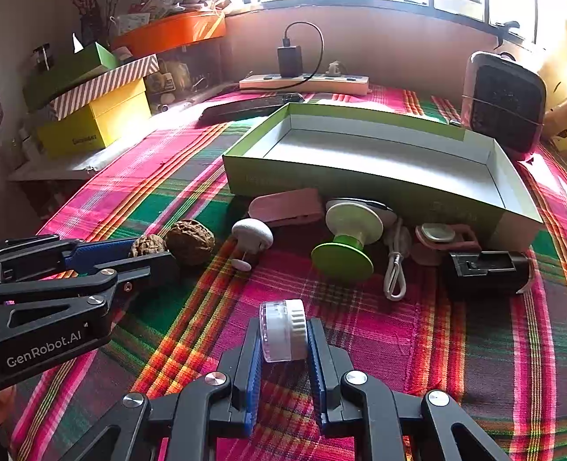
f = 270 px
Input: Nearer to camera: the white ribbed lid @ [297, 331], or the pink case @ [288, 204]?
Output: white ribbed lid
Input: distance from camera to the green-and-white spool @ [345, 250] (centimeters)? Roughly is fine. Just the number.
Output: 13
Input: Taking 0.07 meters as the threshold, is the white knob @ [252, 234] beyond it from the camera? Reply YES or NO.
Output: YES
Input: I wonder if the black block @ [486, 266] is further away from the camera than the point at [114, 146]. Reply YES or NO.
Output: NO
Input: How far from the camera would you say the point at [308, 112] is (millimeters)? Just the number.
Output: 293
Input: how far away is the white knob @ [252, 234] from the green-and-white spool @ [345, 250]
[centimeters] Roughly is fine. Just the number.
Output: 6
